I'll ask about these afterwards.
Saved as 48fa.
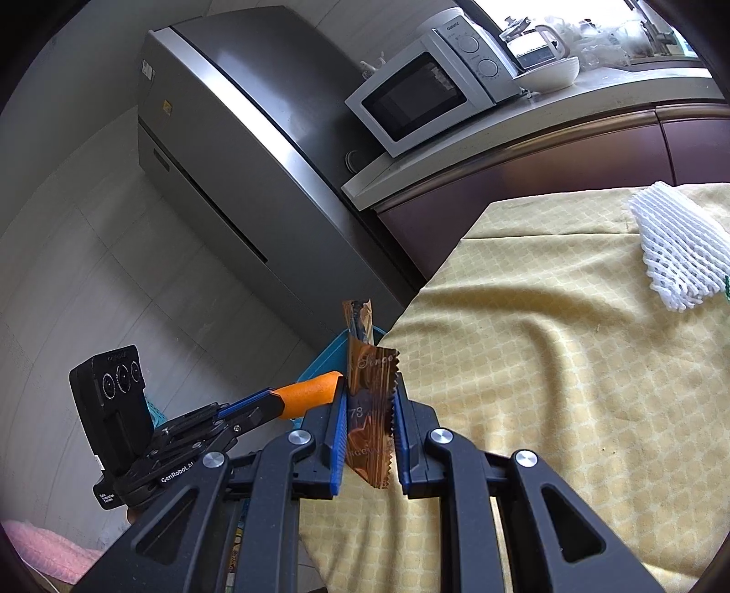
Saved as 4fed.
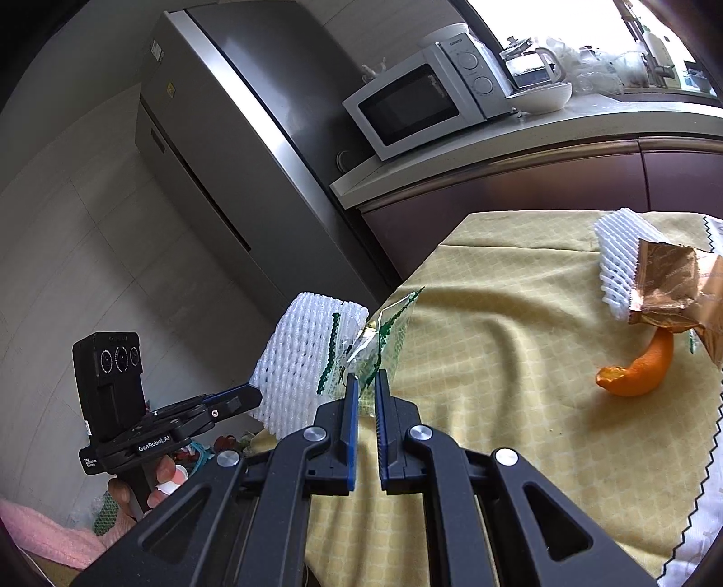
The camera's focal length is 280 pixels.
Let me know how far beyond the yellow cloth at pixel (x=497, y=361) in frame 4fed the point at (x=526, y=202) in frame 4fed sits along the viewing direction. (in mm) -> 263
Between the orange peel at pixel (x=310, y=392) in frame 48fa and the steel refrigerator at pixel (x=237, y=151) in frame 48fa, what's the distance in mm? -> 732
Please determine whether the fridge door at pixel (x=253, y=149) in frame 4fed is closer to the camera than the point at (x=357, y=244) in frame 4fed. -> yes
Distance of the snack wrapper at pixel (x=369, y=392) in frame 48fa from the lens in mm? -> 102
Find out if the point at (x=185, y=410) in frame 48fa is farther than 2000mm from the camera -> no
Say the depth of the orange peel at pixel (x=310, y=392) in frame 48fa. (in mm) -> 204
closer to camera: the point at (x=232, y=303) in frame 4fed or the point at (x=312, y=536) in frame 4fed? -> point at (x=312, y=536) in frame 4fed
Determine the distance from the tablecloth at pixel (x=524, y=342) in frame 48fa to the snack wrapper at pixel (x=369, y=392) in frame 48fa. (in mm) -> 134
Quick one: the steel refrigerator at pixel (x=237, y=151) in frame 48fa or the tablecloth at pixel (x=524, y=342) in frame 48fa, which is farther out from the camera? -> steel refrigerator
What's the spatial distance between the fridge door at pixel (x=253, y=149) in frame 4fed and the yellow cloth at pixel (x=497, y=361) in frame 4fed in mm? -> 755
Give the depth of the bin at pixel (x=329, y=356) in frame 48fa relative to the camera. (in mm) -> 495
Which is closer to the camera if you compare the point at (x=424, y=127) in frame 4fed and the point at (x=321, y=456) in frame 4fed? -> point at (x=321, y=456) in frame 4fed
